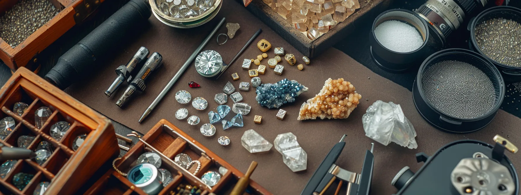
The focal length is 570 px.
Operator: i need the depth for the surface at column 440, row 33
Use inches.
Robot: 22.2
Operator: How far off is the thin metal rod at column 180, row 72 from the screwdriver-shaped tool at column 140, row 78? Use inches.
Robot: 1.6
Operator: So how far away from us is the container of grey metal shot at column 449, row 119 in this picture? Use inches.
Robot: 20.7
Operator: Can you measure the surface at column 253, row 135 to the container of grey metal shot at column 449, row 119? Use inches.
Robot: 7.2
